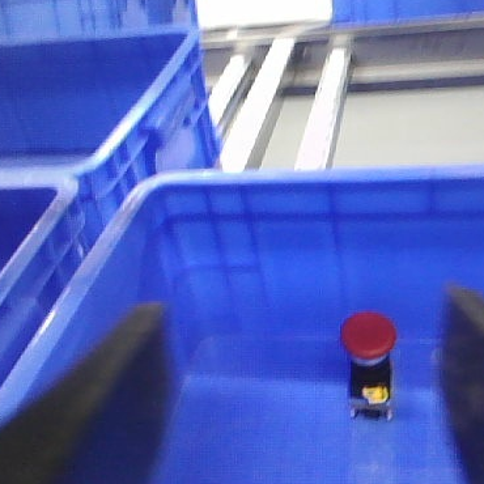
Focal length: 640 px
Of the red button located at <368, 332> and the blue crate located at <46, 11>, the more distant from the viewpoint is the blue crate.
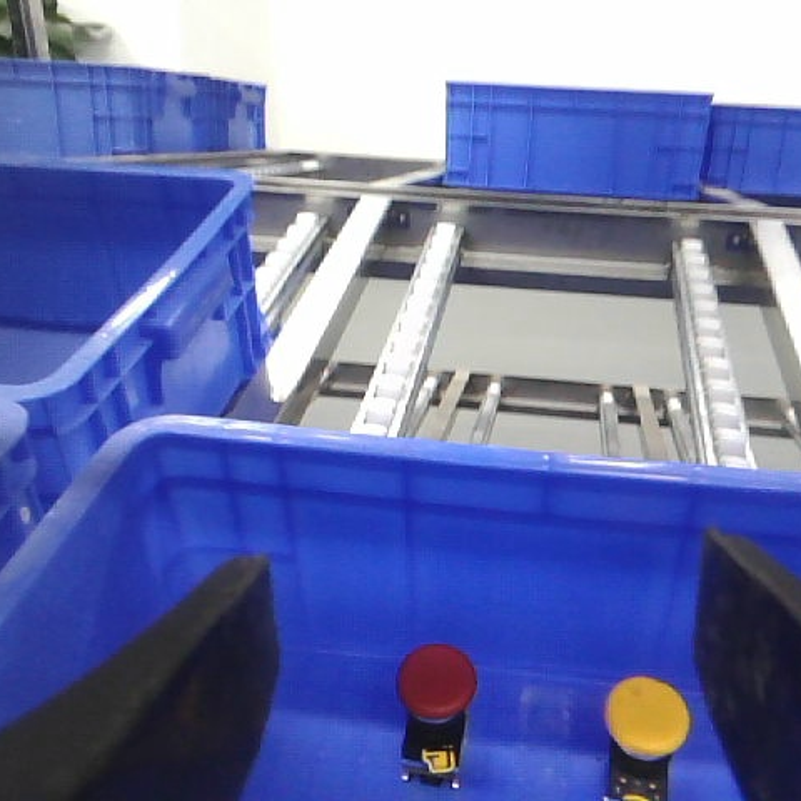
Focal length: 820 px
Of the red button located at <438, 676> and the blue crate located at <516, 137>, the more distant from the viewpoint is the blue crate.
